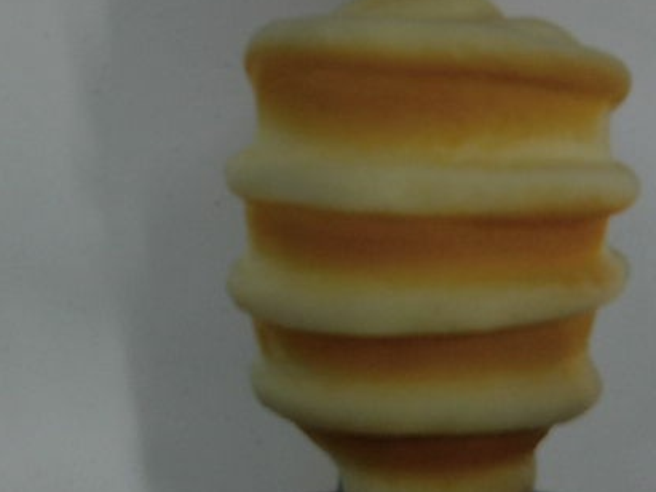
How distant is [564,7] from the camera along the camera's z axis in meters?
0.152

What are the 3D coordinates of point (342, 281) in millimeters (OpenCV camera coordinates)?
(2, 5, 103)

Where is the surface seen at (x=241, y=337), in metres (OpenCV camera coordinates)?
(-0.020, 0.022, 0.180)

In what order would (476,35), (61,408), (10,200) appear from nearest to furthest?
1. (476,35)
2. (10,200)
3. (61,408)

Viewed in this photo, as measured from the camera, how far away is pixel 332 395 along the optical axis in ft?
0.354

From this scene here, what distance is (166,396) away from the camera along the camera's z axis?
0.609ft

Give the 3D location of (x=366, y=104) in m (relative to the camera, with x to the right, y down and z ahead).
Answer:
(0.005, -0.019, 0.099)

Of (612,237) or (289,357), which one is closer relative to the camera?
(289,357)

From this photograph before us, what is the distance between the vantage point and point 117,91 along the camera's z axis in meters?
0.156

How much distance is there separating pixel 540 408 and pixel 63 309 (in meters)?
0.114

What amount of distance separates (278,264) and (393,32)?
0.038m

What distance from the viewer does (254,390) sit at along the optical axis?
120 mm

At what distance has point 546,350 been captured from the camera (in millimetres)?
112

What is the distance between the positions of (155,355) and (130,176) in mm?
45

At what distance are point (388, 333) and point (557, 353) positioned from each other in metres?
0.031

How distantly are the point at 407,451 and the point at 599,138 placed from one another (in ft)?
0.205

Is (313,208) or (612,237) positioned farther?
(612,237)

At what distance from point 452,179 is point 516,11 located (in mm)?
71

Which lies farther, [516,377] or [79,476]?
[79,476]

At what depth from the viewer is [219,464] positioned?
19.4cm

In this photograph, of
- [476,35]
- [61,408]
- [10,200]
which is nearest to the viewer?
[476,35]

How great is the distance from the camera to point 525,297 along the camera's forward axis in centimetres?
10.5

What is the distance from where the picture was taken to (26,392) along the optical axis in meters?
0.184
